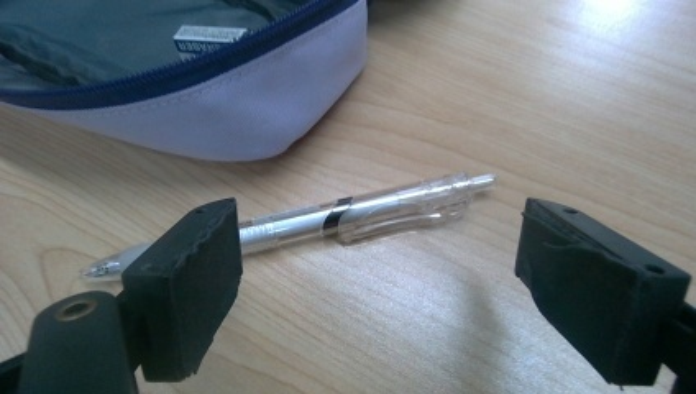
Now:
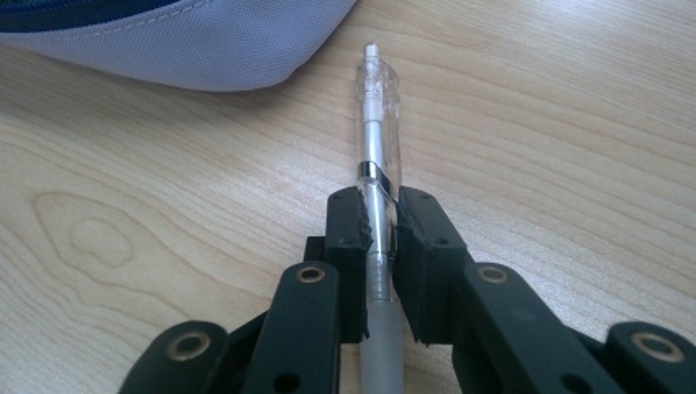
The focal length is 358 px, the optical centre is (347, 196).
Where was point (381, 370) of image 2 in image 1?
out of view
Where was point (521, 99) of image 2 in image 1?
[504, 176]
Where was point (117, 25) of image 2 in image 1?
[130, 108]
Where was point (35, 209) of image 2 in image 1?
[41, 264]
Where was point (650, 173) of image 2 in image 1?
hidden
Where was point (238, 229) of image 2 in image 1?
hidden
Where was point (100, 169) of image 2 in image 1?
[106, 228]
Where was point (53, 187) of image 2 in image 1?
[61, 244]
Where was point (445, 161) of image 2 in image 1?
[427, 236]
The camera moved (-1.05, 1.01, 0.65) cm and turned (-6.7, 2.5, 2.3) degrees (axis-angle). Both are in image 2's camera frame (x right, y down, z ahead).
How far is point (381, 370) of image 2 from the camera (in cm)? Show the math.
In image 1: out of view, so can't triangulate
Depth ≈ 8.0 cm
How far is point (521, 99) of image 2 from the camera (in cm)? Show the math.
In image 1: (504, 176)
Lens distortion: small
With the camera's turn undone = (504, 176) rotated by (6.7, -2.5, -2.3) degrees = (486, 128)
Disparity in x = 486 - 521 = -35 px
Pixels from centre = 486 - 347 = 139 px
Depth = (focal length · move right - pixels from centre · move ahead) / disparity = (358 · (-1.05) - 139 · 0.65) / (-35) = (-375.9 - 90.35) / (-35) = -466.25 / (-35) = 13.3 cm
